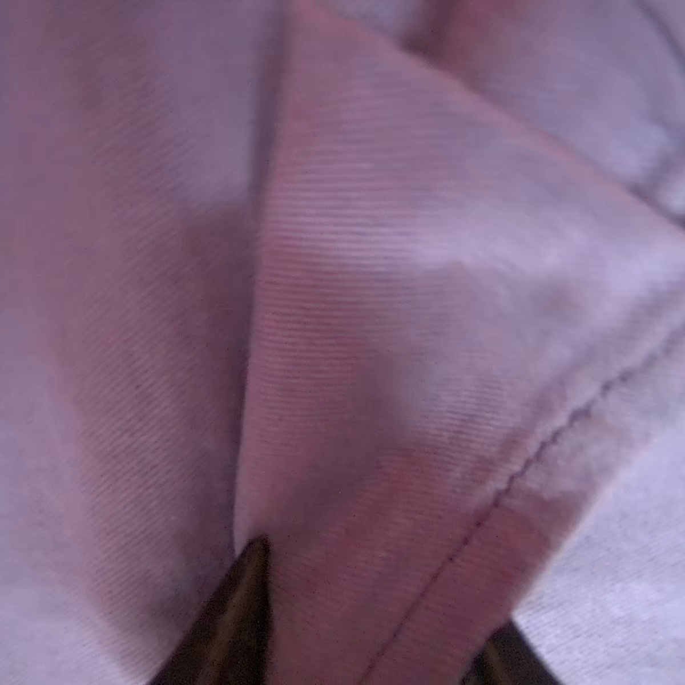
Operator: Which side of the fingers is the cloth at (312, 274) on, and how far over?
Robot: 0.008 m left.
Operator: In this camera frame, is the cloth at (312, 274) above or below where the gripper is pointing, i.e. should it move up or down?
(a) down (b) up
Robot: (b) up
Operator: How far does the arm still need to advance before the fingertips are even with the cloth at (312, 274)?
Robot: 0.015 m.
